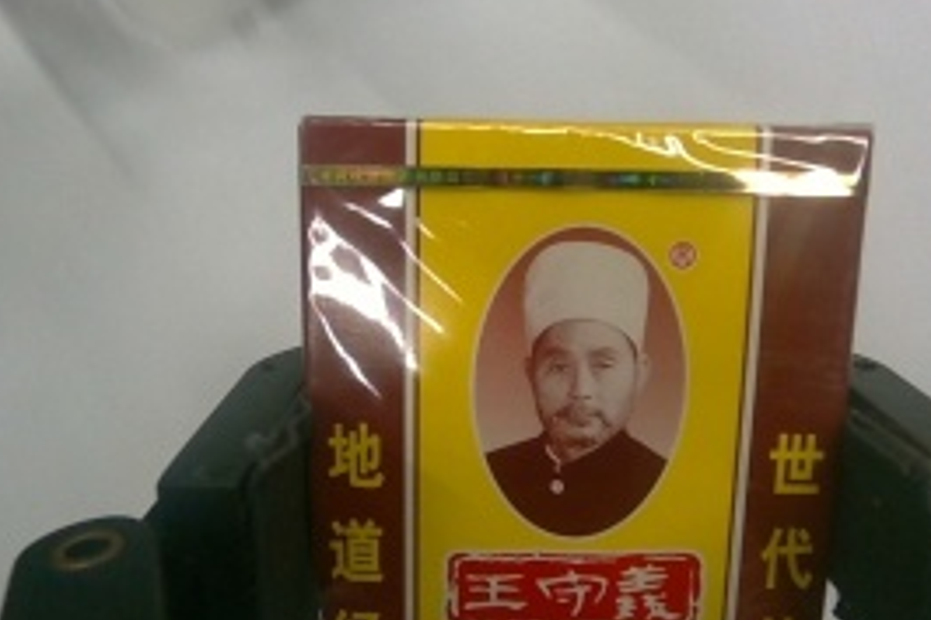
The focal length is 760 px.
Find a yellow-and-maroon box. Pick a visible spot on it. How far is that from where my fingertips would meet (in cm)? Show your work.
Where the fingertips would meet: pixel (552, 397), depth ~ 11.2 cm
Yellow-and-maroon box: pixel (582, 278), depth ~ 7.8 cm
Ahead = object depth - fingertip depth = 7.8 - 11.2 = -3.4 cm
Right of the fingertips ~ 0.0 cm
Down from the fingertips ~ -1.4 cm
Total distance = sqrt(ahead**2 + right**2 + down**2) = sqrt((-3.4)**2 + 0.0**2 + (-1.4)**2) = 3.7 cm
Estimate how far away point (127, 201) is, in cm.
23.2
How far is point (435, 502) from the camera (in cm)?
8.2
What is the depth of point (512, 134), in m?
0.076
